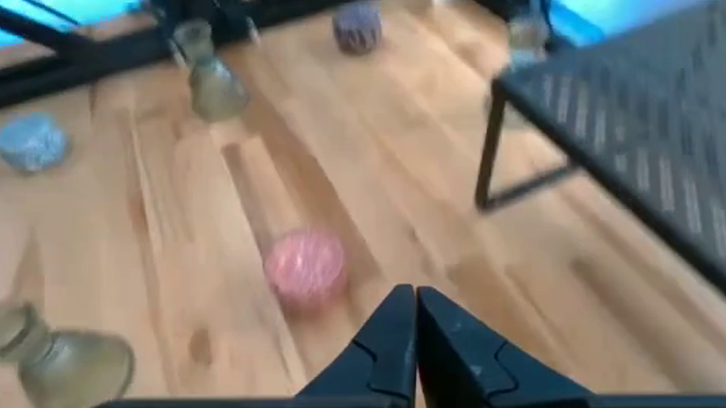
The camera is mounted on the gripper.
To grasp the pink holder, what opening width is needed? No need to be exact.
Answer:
60 mm
